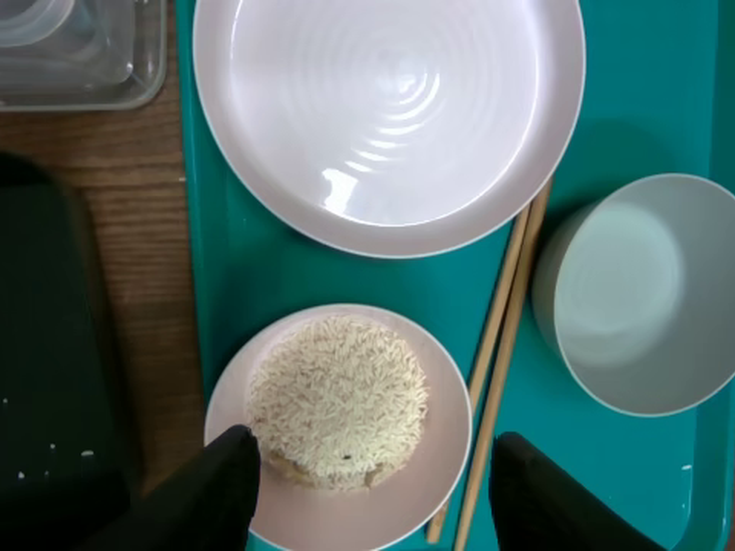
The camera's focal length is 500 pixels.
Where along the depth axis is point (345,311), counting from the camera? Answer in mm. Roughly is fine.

About 239 millimetres

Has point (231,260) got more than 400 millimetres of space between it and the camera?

No

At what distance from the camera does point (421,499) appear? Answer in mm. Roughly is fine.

About 238 millimetres

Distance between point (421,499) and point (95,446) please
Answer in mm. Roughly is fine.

About 165 millimetres

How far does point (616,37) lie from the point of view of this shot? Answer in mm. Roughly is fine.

About 266 millimetres

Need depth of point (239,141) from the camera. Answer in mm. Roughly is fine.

About 233 millimetres

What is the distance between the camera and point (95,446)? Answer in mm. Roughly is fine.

About 252 millimetres

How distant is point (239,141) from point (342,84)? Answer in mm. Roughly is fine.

About 58 millimetres

